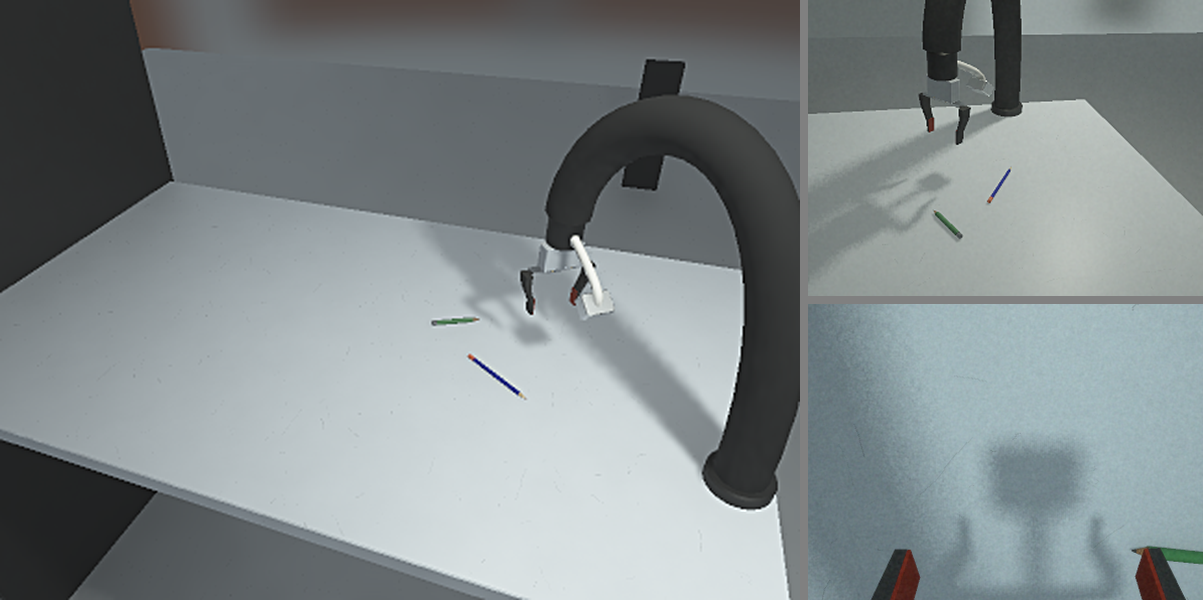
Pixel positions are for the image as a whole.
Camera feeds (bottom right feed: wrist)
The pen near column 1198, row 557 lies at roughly 23.9 centimetres from the camera.
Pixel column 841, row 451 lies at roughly 19.6 centimetres from the camera.
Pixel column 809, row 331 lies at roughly 15.5 centimetres from the camera.
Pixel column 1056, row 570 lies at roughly 26.4 centimetres from the camera.
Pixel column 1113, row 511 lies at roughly 22.2 centimetres from the camera.
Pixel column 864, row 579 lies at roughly 27.5 centimetres from the camera.
